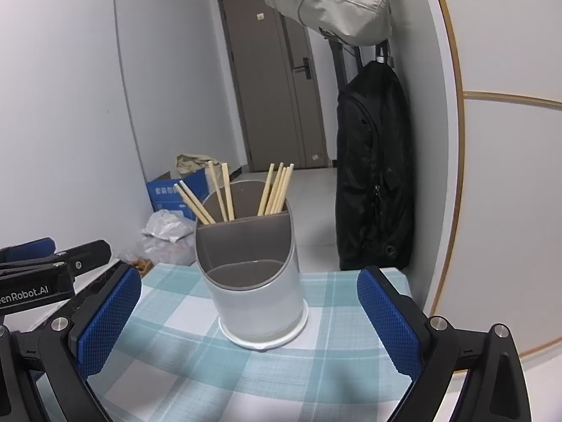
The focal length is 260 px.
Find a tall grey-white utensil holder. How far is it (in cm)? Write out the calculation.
Position in the image: (263, 301)
Endpoints: (203, 274), (297, 257)
Size in the image = √((297 − 203)² + (274 − 257)²) = 96 px
Physical size ≈ 9.7 cm
Distance from the camera = focal length × physical size / size in the image = 260 × 9.7 / 96 = 26.3 cm
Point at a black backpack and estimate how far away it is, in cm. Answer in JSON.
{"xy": [375, 169], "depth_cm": 40.1}
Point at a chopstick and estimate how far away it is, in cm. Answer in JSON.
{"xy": [221, 201], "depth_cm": 31.7}
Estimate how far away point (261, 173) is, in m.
2.720
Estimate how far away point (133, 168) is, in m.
1.382
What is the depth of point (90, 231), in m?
1.086
